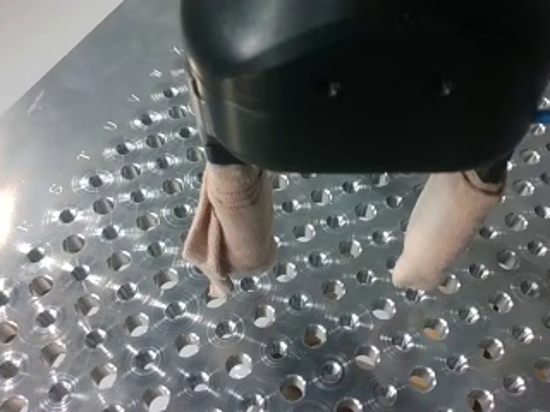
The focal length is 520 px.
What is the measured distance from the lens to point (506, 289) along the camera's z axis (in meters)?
0.197

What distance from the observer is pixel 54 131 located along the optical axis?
9.78 inches

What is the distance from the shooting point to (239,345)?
0.610 ft

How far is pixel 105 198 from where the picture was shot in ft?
0.741

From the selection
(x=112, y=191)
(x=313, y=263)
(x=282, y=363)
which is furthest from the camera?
(x=112, y=191)

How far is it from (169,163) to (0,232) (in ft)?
0.234

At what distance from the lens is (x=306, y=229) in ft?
0.706

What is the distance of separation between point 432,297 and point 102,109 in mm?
175

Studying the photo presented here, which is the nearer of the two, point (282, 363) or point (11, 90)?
point (282, 363)

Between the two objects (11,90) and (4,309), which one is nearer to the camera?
(4,309)

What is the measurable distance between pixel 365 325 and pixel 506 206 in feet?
0.280

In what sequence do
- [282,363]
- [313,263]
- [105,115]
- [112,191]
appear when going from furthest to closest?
[105,115] > [112,191] > [313,263] > [282,363]

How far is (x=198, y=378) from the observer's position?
0.179 meters

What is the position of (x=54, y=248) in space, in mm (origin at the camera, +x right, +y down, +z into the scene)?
(-86, 17, 211)

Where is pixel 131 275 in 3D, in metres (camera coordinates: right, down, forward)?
(-0.055, 0.027, 0.204)

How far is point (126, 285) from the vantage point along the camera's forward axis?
20.1 cm

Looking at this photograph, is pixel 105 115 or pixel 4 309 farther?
pixel 105 115

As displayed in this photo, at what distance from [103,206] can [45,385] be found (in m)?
0.074

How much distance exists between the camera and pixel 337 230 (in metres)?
0.214

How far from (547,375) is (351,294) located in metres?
0.074

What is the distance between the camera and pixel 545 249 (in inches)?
8.15

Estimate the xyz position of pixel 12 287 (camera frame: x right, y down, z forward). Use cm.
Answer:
(-9.7, 3.0, 20.1)

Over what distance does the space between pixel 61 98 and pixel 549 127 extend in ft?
0.774
